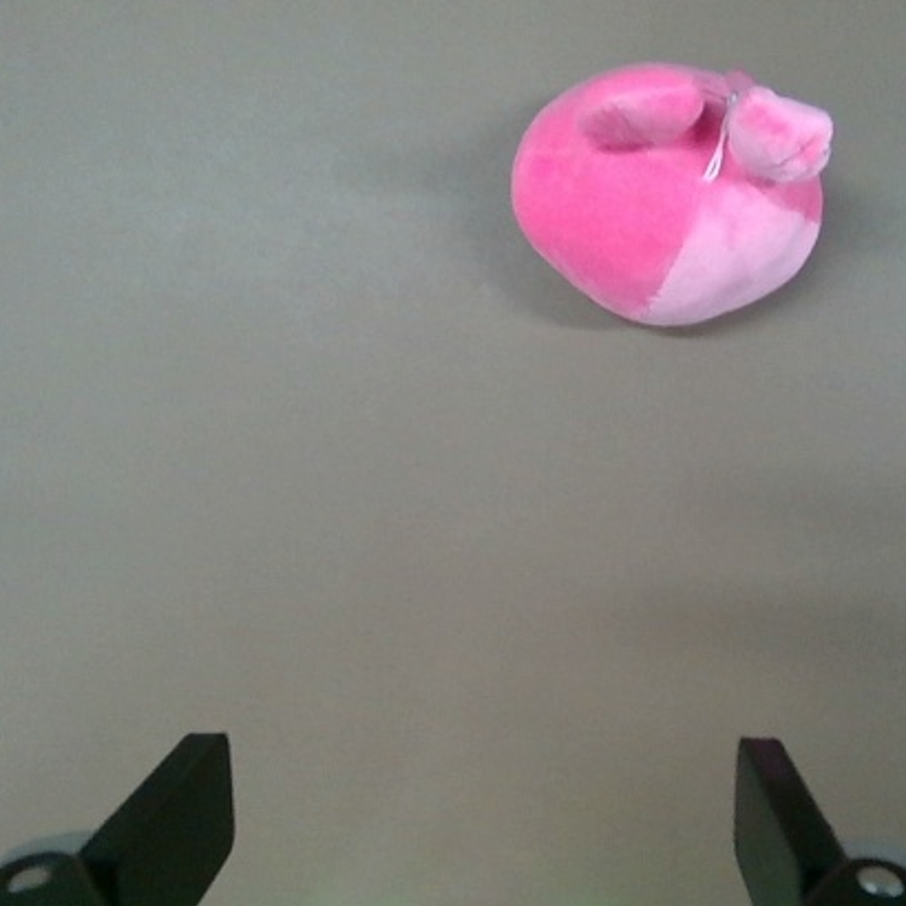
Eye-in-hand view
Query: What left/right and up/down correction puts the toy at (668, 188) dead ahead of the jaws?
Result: 7.6cm to the right and 18.1cm up.
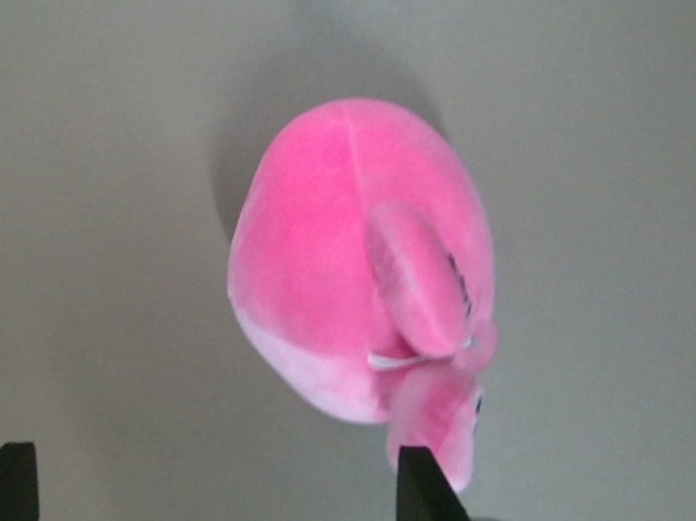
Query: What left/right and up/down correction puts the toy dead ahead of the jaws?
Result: 5.4cm to the right and 5.3cm up.
